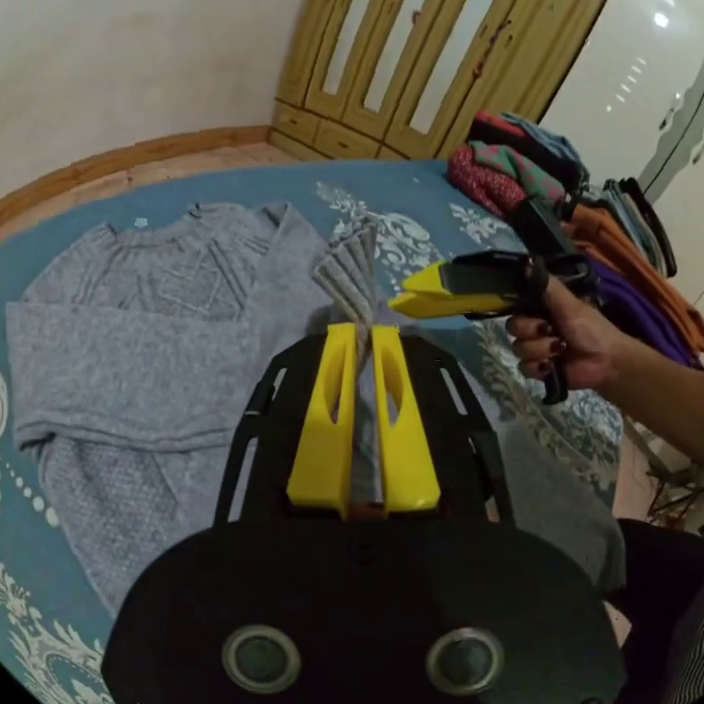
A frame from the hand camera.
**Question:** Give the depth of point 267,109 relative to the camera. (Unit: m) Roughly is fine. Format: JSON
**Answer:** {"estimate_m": 2.07}

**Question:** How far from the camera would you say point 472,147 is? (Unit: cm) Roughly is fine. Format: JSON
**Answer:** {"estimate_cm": 95}

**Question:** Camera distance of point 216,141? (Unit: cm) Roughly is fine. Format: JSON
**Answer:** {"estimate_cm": 197}

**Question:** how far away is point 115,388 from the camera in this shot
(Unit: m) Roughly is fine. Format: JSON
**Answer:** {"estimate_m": 0.26}

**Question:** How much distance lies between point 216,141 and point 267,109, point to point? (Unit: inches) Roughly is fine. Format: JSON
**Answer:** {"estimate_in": 24}

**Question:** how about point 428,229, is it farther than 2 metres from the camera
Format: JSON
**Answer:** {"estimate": false}

